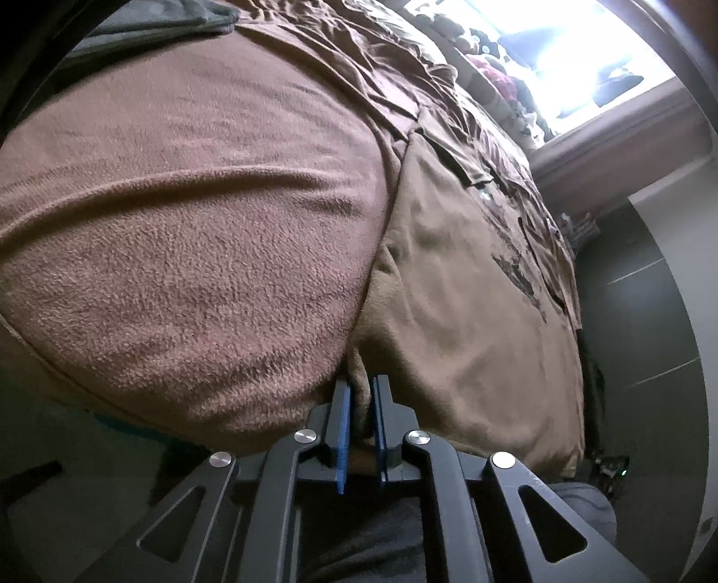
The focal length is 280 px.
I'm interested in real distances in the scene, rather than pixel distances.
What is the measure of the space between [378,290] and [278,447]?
97 millimetres

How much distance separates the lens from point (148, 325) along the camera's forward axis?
0.253 ft

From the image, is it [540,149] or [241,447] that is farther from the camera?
[540,149]

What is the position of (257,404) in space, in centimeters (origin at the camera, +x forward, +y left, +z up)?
(9.7, 4.0, -3.6)

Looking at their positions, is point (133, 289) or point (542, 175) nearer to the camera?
point (133, 289)

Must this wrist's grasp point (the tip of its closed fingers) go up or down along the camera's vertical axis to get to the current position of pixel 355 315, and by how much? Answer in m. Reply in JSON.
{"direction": "up", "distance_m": 0.032}

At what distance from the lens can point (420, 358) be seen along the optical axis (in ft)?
0.491

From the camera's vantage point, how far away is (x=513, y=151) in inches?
43.26

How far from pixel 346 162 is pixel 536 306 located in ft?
1.146

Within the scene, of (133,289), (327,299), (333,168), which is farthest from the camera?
(333,168)

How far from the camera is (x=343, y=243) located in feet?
0.514

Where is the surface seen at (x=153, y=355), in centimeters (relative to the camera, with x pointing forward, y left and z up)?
(7.6, 7.3, -1.6)

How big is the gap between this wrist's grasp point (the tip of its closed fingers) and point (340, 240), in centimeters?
8.0

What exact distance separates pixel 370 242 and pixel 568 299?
0.820m

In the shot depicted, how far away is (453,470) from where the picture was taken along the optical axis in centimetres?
6.2

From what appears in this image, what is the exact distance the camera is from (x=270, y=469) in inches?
2.43

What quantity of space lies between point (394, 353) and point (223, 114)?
0.186 meters

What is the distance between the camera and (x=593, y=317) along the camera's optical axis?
132.8 centimetres

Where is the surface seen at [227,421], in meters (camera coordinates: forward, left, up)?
(0.089, 0.050, -0.041)

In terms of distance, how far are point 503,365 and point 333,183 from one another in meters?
0.214

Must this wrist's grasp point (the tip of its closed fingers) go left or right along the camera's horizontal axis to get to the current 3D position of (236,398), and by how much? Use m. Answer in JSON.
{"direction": "left", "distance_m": 0.046}

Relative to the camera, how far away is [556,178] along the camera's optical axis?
1.319m

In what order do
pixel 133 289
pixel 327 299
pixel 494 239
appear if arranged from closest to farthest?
pixel 133 289 < pixel 327 299 < pixel 494 239

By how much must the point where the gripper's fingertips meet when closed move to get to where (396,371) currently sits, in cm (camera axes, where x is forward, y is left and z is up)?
(0.5, -1.7, 0.5)

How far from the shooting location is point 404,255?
0.178 m

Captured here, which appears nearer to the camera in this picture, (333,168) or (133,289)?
(133,289)
